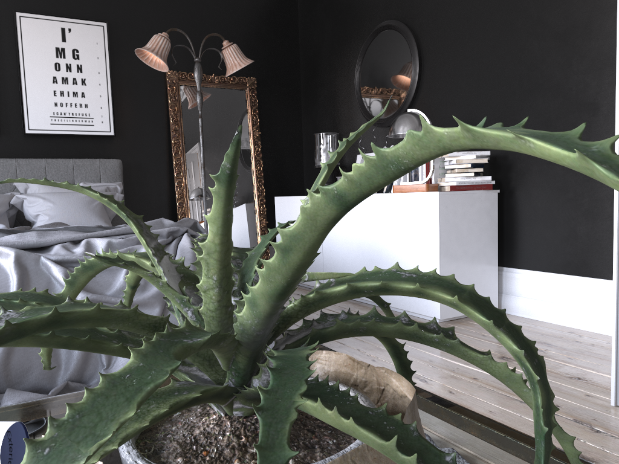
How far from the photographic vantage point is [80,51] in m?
4.98

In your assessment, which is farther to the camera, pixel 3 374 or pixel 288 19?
pixel 288 19

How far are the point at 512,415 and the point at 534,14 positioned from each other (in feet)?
8.73

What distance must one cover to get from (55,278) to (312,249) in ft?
8.55

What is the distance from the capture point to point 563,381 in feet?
8.06

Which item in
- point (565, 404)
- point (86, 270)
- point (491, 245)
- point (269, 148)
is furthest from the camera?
point (269, 148)

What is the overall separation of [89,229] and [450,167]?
2391mm

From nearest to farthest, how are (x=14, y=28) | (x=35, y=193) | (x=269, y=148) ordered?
(x=35, y=193)
(x=14, y=28)
(x=269, y=148)

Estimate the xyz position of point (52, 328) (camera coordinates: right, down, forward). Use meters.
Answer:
(-0.12, 0.04, 0.26)

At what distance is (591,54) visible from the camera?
3.19 meters

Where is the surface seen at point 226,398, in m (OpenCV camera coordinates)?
(-0.05, 0.10, 0.33)

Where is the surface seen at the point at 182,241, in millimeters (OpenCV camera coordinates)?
(-699, -4, 2943)

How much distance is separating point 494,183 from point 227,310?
145 inches

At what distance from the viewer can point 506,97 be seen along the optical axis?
12.2 ft

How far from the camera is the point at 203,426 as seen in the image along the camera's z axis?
350 mm

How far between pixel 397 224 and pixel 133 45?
329 cm

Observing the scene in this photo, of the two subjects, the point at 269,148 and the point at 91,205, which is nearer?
the point at 91,205

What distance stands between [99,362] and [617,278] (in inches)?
89.5

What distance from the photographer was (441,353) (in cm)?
294

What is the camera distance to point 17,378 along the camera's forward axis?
2357 mm

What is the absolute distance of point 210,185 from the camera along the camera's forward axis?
5603 mm

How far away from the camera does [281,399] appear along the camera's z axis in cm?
22

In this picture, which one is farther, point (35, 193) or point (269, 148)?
point (269, 148)
